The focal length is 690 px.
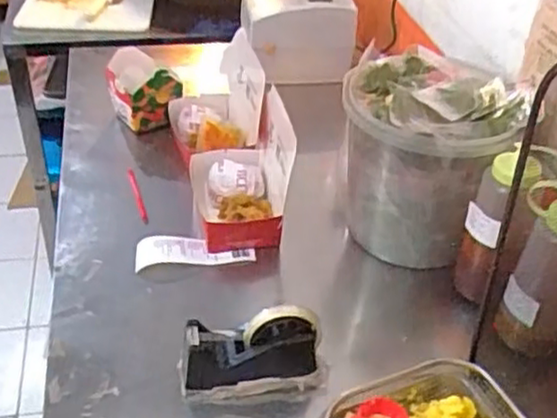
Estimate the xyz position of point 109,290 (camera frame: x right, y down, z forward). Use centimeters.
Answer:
(-22.6, 10.9, 93.1)

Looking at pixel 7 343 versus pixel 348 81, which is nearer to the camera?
pixel 348 81

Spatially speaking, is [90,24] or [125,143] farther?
[90,24]

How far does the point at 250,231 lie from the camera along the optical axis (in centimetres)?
100.4

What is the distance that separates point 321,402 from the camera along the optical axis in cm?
83.1

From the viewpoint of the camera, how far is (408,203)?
91.9 centimetres

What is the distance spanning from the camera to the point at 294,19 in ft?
4.498

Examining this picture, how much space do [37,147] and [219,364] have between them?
1.048 metres

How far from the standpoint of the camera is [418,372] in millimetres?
791

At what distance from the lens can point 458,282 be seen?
93.5 cm

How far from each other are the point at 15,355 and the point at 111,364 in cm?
118.2

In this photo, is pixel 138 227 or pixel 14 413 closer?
pixel 138 227

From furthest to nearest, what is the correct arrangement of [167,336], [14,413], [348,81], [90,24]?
[14,413], [90,24], [348,81], [167,336]

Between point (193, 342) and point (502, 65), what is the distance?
0.605 meters

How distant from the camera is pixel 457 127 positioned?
2.895 feet

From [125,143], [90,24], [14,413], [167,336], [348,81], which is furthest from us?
[14,413]

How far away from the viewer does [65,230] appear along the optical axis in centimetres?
102.2

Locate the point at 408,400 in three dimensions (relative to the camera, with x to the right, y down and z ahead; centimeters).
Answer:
(14.8, 21.8, 78.4)

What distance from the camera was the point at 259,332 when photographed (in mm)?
791

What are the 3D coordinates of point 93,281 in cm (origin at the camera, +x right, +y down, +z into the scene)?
(-24.9, 9.7, 93.8)

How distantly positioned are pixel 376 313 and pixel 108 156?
521 mm

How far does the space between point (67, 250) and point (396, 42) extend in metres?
0.879

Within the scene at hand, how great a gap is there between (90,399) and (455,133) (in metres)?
0.550
